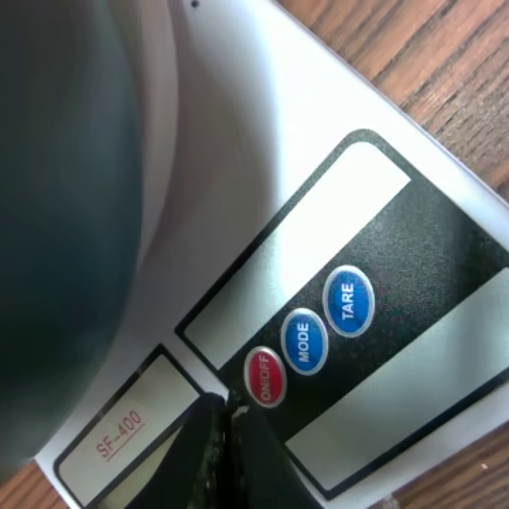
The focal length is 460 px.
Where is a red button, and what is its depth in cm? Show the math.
Pixel: (265, 375)
Edge pixels: (243, 377), (286, 377)
Size in pixels = 286 - 243 = 43 px
Physical size ≈ 1.1 cm
Depth = focal length * physical size / size in pixels = 460 * 1.1 / 43 = 11.8 cm
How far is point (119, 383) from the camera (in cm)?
13.0
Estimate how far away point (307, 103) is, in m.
0.097
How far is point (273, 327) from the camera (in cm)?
10.7
